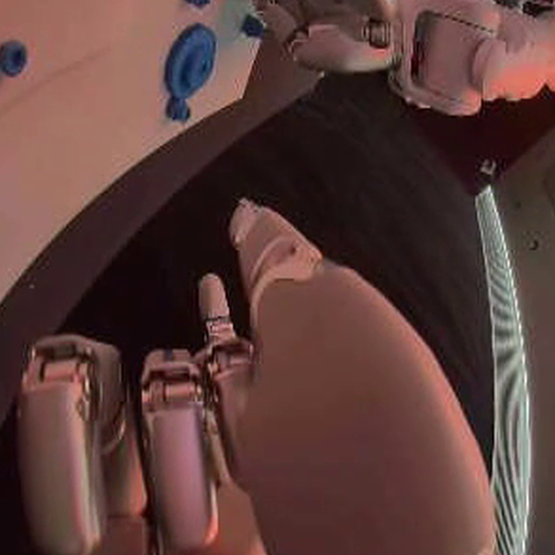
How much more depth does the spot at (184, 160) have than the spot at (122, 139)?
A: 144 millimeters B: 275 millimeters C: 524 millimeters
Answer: A
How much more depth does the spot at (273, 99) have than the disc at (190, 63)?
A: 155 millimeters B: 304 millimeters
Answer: B
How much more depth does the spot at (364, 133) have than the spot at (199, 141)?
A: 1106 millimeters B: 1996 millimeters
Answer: A
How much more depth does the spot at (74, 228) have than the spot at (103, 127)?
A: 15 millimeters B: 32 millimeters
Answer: B
